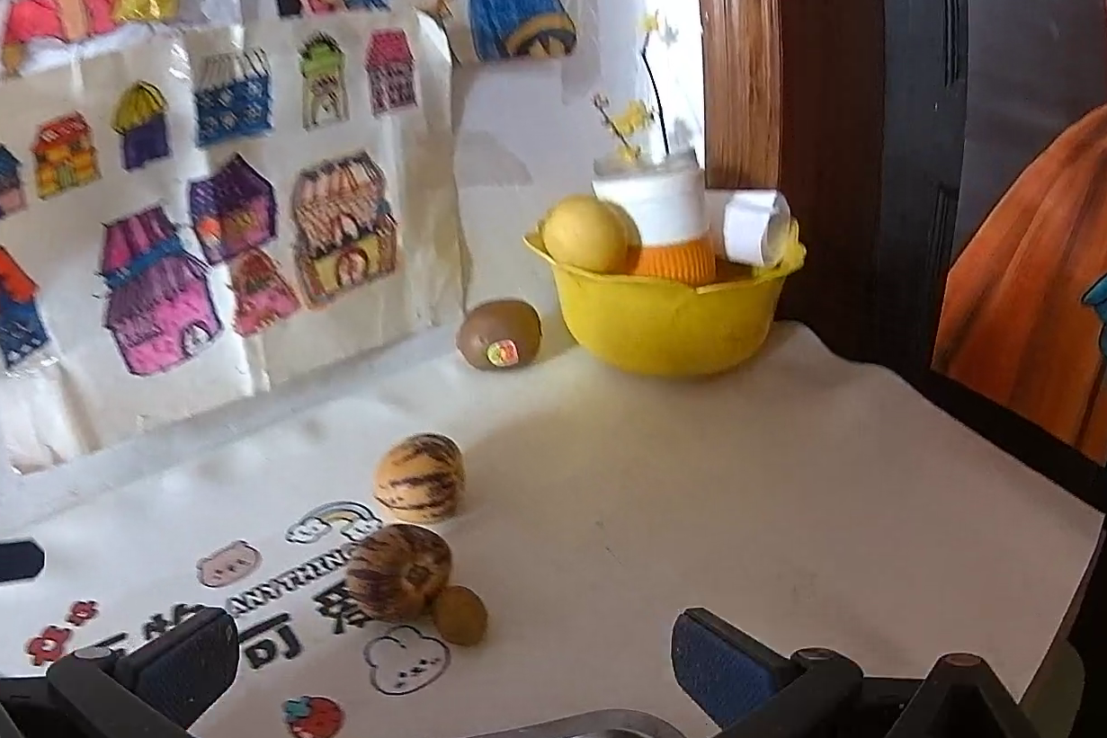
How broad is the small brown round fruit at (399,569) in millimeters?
44
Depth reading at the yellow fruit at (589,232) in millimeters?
421
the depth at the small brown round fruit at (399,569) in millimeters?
316
